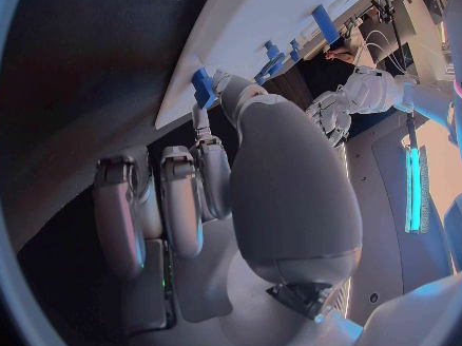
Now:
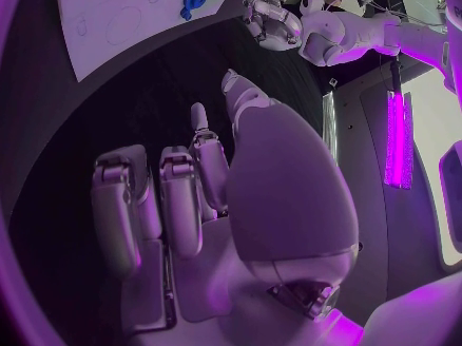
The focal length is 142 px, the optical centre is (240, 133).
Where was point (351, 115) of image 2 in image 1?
[364, 166]
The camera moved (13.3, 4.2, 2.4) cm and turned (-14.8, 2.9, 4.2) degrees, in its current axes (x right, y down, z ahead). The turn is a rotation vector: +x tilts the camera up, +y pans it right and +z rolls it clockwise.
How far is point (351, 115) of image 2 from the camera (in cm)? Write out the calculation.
Match in image 1: (364, 166)
Lens distortion: too large to triangulate
Depth: about 181.0 cm
